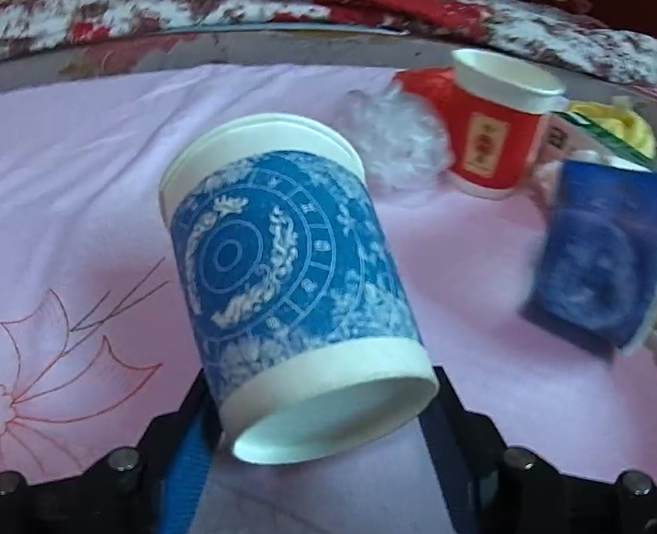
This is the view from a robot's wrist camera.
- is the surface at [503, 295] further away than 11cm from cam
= yes
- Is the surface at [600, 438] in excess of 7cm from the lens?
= yes
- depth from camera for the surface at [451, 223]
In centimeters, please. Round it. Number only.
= 23
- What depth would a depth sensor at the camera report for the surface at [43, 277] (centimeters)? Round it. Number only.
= 17
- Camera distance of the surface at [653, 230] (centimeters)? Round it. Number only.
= 12
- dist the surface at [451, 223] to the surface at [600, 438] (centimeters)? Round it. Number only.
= 14
